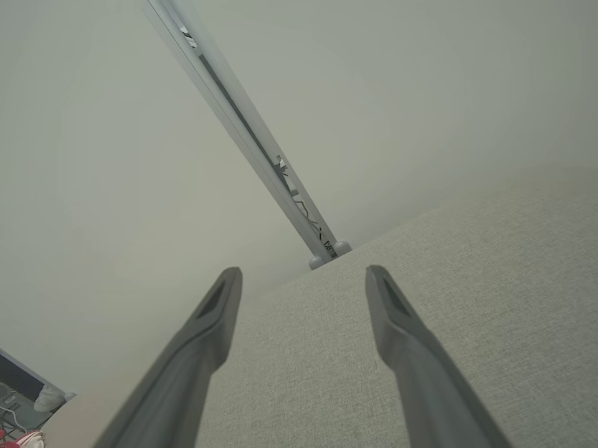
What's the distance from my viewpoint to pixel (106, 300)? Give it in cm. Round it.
81 cm.
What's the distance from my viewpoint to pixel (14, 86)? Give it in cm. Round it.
61 cm.
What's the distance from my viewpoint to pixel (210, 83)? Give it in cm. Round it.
63 cm.
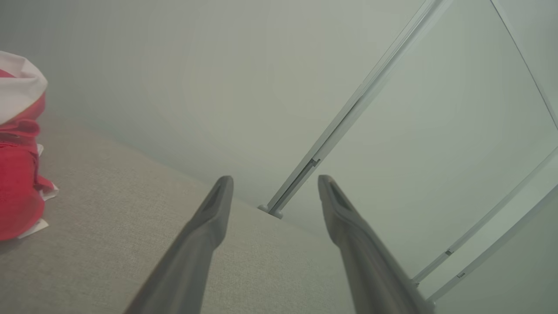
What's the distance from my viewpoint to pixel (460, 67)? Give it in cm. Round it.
71 cm.
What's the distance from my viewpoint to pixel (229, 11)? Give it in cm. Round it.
53 cm.
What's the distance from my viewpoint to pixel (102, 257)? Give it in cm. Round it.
20 cm.
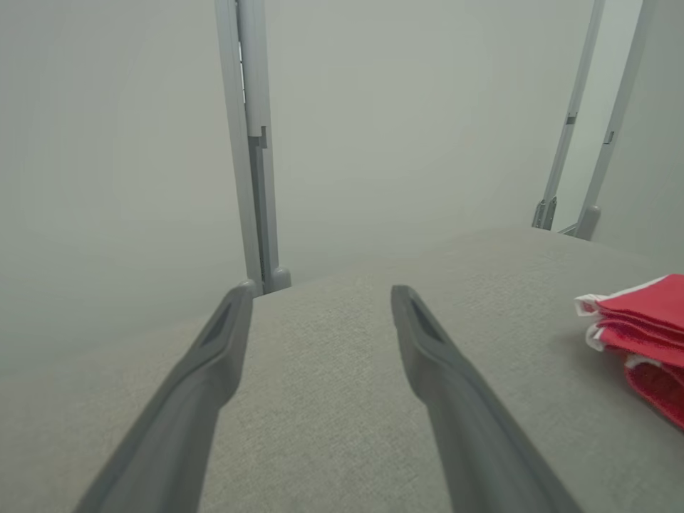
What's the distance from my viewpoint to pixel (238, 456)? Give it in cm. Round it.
19 cm.
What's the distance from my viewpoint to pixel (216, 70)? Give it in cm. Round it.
50 cm.
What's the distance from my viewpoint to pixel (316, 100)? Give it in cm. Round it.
61 cm.
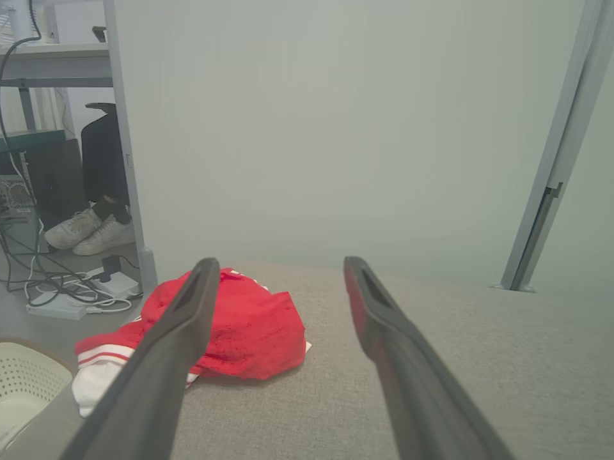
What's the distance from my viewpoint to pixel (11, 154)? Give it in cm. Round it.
113 cm.
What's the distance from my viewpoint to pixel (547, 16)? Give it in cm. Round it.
61 cm.
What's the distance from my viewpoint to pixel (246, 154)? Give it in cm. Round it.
76 cm.
